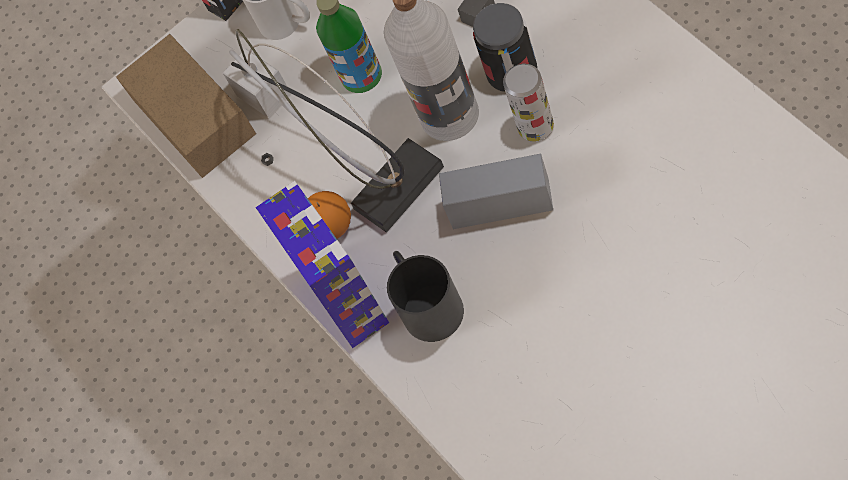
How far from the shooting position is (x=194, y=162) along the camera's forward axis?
7.400ft

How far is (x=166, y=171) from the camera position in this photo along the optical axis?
3.33m

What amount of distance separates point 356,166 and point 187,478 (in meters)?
1.13

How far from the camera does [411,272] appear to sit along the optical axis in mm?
2086

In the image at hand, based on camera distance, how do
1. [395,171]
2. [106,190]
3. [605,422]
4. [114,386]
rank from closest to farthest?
1. [605,422]
2. [395,171]
3. [114,386]
4. [106,190]

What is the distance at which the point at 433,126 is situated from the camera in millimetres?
2202

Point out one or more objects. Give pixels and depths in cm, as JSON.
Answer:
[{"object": "bottle", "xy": [347, 46], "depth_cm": 219.0}]

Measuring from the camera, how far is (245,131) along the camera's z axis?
228.6 cm

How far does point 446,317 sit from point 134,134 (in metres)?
1.53

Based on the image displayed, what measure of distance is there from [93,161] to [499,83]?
143.1 cm

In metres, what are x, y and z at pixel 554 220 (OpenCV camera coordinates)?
(0.182, -0.027, 2.143)

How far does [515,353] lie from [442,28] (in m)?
0.45

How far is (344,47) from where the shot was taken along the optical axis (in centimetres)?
219.0

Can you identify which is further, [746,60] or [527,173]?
[746,60]

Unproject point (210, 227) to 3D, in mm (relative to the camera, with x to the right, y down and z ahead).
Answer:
(-451, -26, 3248)

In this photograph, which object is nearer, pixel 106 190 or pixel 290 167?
pixel 290 167

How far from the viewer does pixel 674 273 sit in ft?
6.80

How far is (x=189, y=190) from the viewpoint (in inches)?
129.86
